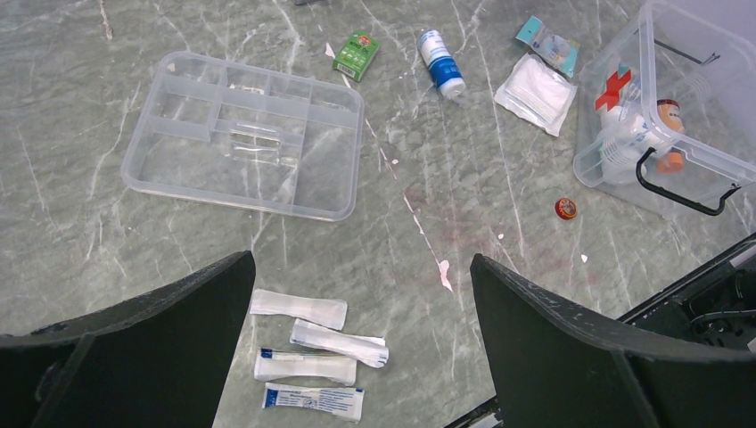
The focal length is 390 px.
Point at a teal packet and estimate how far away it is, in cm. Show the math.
Pixel: (552, 46)
Edge pixels: (521, 28), (575, 61)
Apparent span = sqrt((575 - 521)**2 + (61 - 28)**2) = 63 px
True span ~ 9.1 cm
Depth = focal length * true span / apparent span = 390 * 9.1 / 63 = 56.3 cm
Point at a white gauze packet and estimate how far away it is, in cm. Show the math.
Pixel: (279, 365)
Edge pixels: (255, 364), (355, 369)
Apparent span = sqrt((355 - 255)**2 + (369 - 364)**2) = 100 px
True span ~ 8.2 cm
Depth = focal length * true span / apparent span = 390 * 8.2 / 100 = 32.0 cm
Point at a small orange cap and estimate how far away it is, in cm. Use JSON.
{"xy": [670, 164], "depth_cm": 43.2}
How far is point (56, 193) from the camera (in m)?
0.330
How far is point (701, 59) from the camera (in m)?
0.514
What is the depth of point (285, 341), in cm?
33.1
